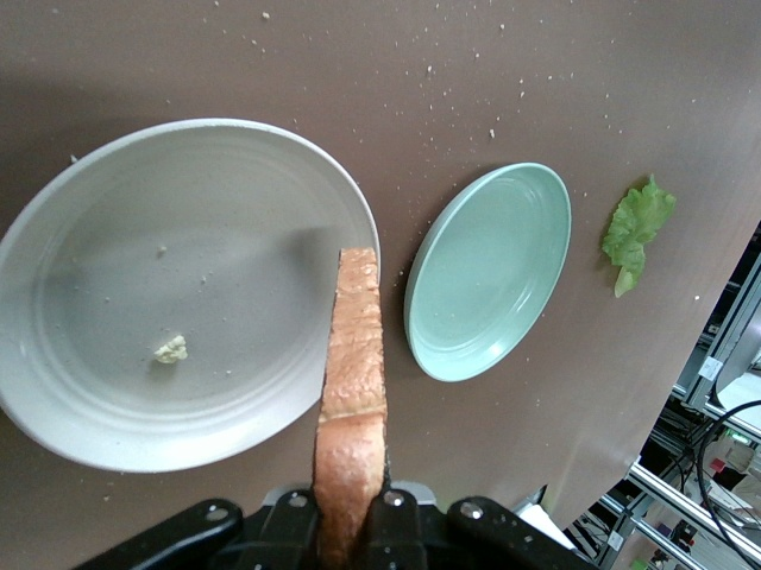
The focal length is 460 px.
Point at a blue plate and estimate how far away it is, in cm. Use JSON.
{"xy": [488, 266], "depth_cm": 41.8}
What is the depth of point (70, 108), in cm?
18.9
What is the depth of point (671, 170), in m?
0.603
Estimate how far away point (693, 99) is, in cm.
55.5
